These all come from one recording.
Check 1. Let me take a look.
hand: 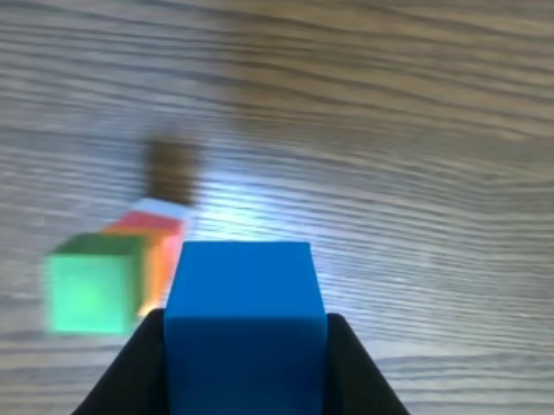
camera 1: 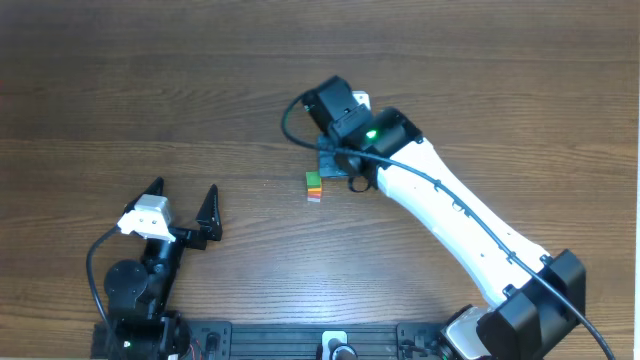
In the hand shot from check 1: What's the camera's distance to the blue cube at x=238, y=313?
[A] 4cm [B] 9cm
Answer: B
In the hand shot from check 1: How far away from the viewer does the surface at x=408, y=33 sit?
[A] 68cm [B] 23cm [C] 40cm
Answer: B
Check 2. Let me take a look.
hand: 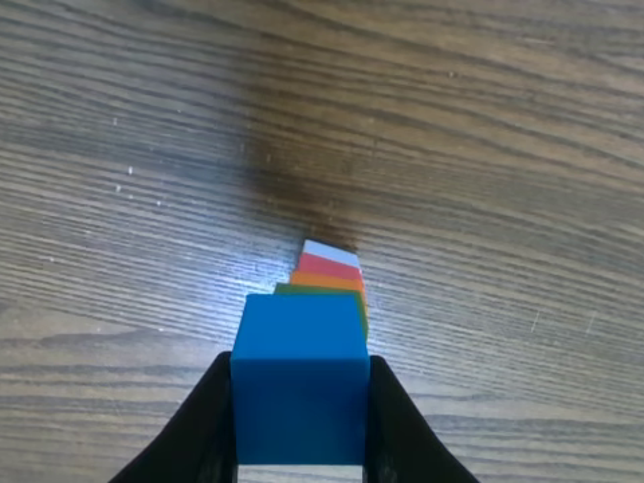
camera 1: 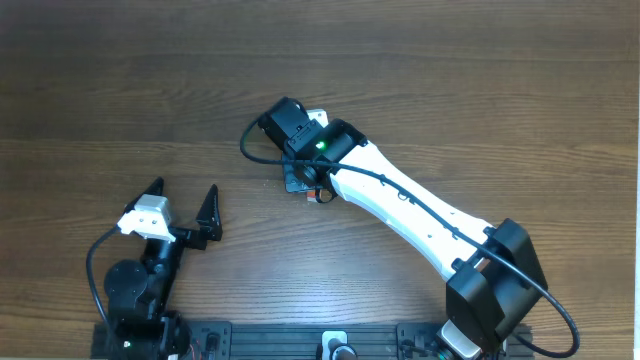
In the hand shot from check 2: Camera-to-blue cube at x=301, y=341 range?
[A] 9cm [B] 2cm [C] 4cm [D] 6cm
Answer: A
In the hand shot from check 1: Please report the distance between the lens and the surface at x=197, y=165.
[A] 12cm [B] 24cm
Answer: B
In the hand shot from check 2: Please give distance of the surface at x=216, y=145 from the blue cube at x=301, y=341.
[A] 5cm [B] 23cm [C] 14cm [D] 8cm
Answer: C
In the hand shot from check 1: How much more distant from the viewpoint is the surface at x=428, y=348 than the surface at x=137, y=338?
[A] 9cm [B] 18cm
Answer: B
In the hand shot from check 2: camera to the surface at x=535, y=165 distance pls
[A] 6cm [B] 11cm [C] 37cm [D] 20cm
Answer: D
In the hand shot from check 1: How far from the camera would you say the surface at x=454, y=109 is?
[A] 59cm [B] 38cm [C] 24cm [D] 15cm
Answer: C
